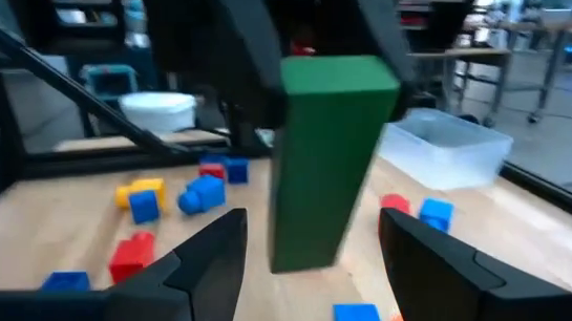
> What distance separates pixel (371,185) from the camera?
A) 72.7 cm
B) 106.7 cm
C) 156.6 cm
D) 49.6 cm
D
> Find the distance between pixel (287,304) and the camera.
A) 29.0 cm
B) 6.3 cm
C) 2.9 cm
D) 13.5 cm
A
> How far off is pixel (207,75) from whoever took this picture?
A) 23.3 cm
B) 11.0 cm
B
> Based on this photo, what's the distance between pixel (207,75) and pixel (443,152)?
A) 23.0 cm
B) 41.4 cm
B
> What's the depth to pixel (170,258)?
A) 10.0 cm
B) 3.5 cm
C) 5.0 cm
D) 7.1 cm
D
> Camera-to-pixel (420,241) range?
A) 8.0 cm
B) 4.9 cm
A
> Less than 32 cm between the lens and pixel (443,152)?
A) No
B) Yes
A
